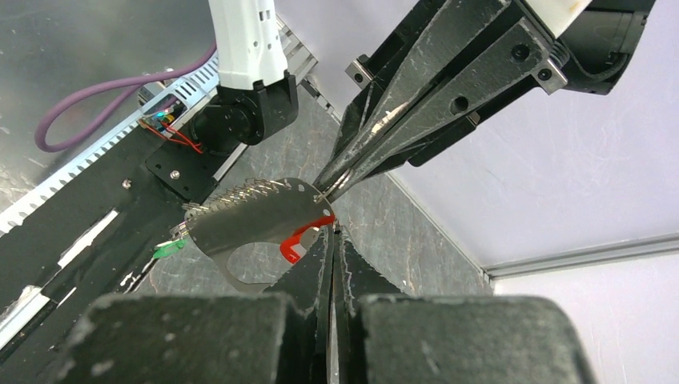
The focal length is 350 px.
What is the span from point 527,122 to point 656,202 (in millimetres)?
298

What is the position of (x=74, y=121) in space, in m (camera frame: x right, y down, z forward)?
(-0.282, -0.077, 0.367)

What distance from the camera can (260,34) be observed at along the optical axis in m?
0.338

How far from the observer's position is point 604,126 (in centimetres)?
59.1

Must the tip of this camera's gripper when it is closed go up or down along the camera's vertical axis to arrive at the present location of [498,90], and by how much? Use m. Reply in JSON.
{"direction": "up", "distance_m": 0.064}

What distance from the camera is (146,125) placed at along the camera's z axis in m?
0.401

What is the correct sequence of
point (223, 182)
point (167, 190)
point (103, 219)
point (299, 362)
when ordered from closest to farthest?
point (299, 362), point (103, 219), point (167, 190), point (223, 182)

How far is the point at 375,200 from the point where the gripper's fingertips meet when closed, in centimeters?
53.6

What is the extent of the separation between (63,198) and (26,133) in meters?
0.072

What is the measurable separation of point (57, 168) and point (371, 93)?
0.336m

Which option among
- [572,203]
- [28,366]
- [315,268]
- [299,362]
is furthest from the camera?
[572,203]

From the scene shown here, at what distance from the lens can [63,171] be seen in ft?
1.140

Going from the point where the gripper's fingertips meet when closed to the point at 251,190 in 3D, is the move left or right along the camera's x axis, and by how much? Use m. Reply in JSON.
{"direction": "left", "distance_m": 0.043}

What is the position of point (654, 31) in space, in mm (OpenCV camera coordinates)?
(441, -225, 480)

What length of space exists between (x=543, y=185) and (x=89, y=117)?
0.779 m

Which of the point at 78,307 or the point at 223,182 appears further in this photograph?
the point at 223,182

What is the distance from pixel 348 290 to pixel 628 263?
0.909m

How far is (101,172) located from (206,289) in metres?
0.172

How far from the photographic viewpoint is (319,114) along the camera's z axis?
25.71 inches

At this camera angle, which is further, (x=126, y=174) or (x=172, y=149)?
(x=172, y=149)

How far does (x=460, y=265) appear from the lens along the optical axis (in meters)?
0.818

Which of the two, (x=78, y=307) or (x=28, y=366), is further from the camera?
(x=78, y=307)

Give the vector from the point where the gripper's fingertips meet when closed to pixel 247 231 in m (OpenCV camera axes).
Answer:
(-0.048, 0.004, 0.038)

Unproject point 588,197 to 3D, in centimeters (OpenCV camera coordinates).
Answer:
(50.9, 0.8, 69.6)

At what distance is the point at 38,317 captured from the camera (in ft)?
0.993

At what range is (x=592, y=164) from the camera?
64.5 cm

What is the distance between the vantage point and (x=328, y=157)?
0.626 meters
